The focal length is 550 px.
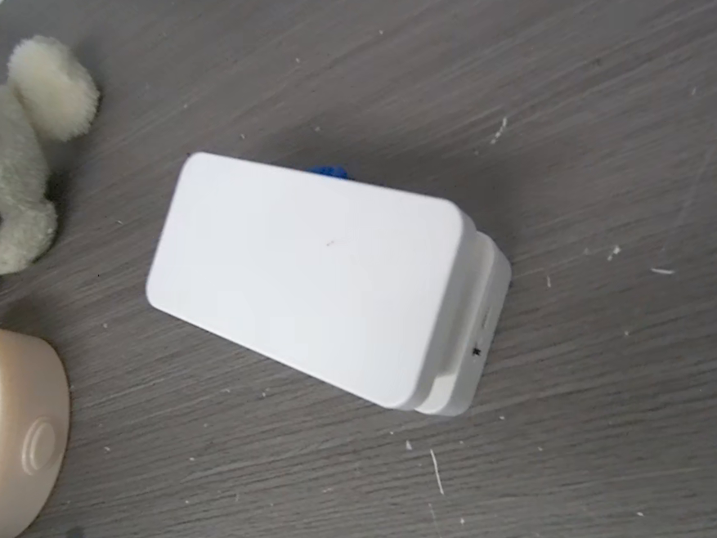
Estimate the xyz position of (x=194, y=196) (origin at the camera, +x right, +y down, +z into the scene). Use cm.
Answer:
(-6.8, -2.7, 24.6)

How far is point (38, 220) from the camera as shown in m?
0.385

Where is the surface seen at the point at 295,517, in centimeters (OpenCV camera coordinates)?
(-2.7, 10.5, 24.5)

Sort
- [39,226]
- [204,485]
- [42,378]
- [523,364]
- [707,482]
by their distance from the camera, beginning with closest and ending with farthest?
[707,482], [523,364], [204,485], [42,378], [39,226]

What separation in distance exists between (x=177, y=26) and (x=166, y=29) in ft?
0.035

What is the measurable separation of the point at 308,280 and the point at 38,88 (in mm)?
298

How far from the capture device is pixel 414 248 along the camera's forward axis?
18.0 cm

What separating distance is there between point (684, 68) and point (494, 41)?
8.3cm

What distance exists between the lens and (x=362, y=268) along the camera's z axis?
0.190 metres

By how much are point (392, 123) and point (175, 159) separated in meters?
0.154

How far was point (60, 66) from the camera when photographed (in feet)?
1.327

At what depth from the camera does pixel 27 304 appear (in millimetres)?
405

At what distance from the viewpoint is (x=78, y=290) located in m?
0.377

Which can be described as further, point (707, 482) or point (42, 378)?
point (42, 378)

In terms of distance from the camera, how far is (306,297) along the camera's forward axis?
0.656 feet

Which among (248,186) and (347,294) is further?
(248,186)

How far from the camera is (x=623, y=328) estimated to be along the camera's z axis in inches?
7.30

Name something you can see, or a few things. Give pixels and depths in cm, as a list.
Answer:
- white box (314, 271): 20.1 cm
